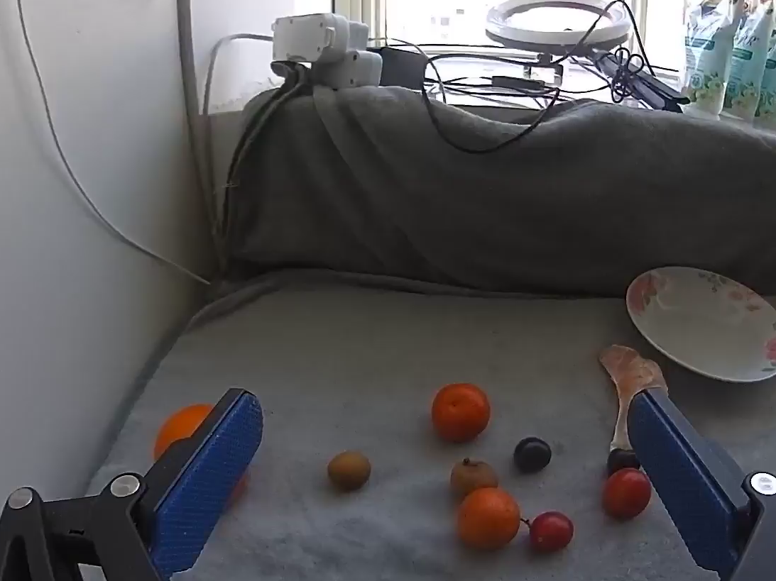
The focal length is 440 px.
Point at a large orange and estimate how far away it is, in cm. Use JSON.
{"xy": [459, 413], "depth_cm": 27.7}
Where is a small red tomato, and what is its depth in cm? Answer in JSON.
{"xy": [625, 489], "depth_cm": 22.2}
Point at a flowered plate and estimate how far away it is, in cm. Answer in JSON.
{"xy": [703, 320], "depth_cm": 38.9}
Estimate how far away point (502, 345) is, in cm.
37.5
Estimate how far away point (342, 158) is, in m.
0.387
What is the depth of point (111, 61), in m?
0.247
